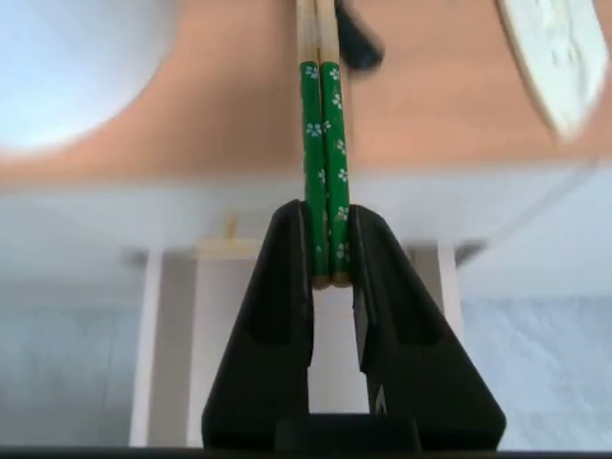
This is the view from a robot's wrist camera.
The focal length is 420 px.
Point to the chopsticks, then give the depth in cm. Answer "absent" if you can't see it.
(320, 115), 16.5 cm

